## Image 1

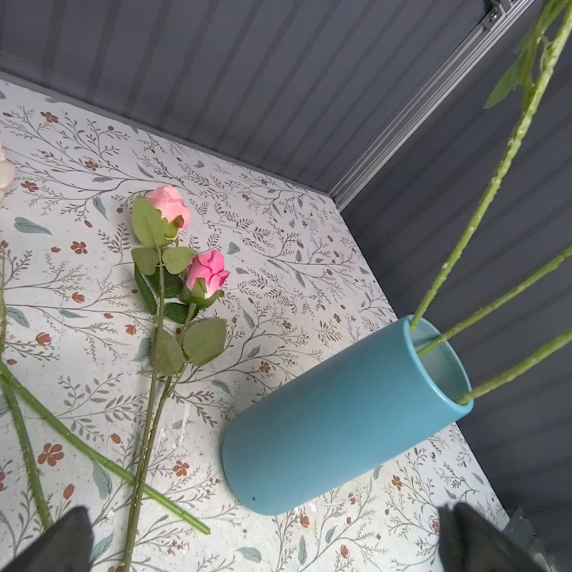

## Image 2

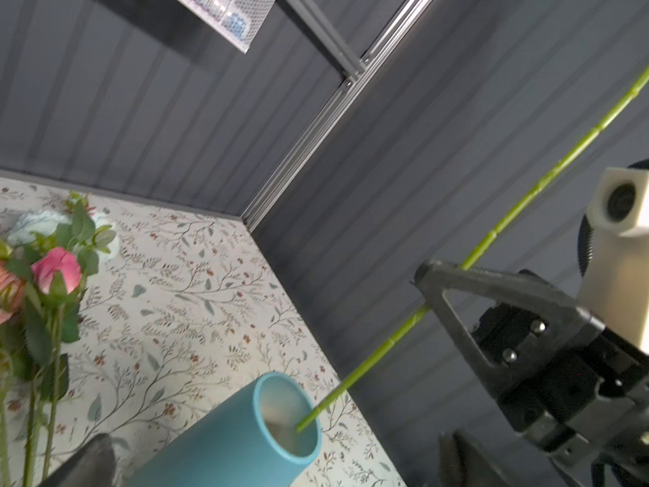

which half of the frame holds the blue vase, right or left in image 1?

right

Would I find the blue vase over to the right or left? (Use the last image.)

left

